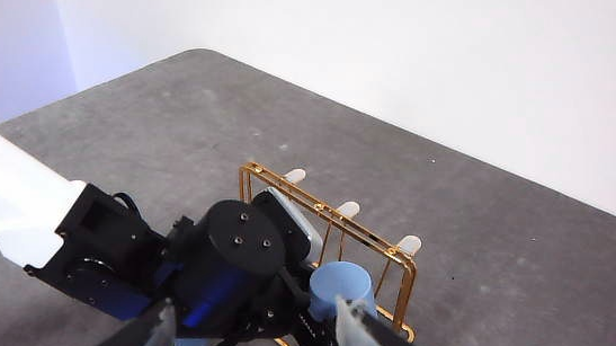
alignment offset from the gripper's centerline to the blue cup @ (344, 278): 6.0cm to the right / 10.9cm down.
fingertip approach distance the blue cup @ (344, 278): 21.9cm.
